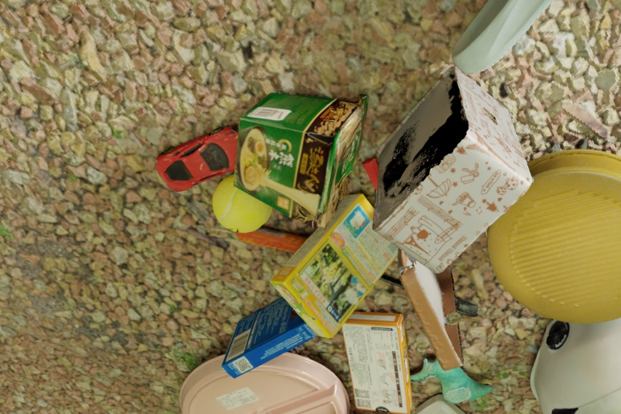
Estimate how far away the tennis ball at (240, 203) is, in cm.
72.8
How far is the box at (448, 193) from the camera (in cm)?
66.4
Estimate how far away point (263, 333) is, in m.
0.788
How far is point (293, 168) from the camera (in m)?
0.623
